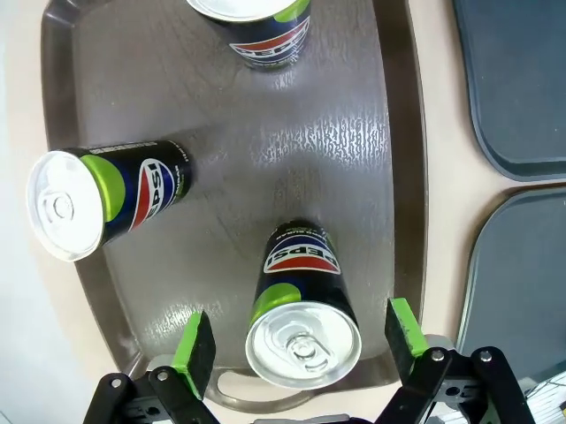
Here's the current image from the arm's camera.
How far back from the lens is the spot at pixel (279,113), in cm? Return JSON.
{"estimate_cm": 21.6}
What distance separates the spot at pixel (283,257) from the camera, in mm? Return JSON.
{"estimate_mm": 171}
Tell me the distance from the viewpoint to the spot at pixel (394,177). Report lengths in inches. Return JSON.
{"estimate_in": 9.0}
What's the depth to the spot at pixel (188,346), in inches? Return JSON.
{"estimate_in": 4.2}
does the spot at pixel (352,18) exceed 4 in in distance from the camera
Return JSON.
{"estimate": true}
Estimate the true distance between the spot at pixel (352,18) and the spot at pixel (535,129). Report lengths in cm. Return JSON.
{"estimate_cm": 18.2}
